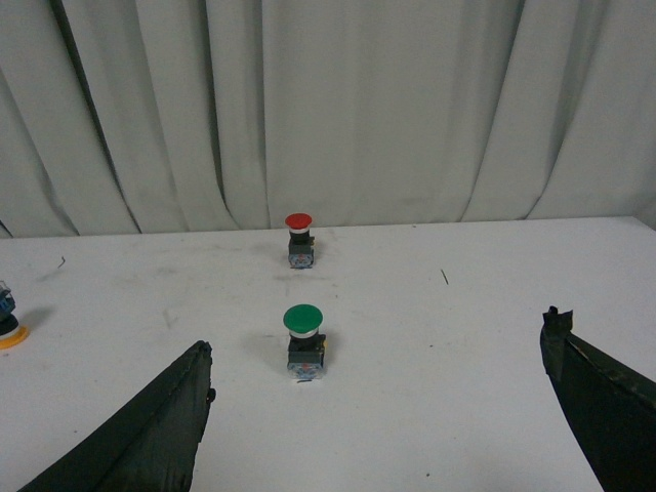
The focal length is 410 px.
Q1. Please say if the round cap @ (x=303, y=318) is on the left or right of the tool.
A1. left

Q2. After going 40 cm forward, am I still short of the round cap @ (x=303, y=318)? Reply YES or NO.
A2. NO

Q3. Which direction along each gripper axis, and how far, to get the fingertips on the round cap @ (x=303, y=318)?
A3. 3.3 cm to the left; 18.7 cm down; 23.7 cm forward

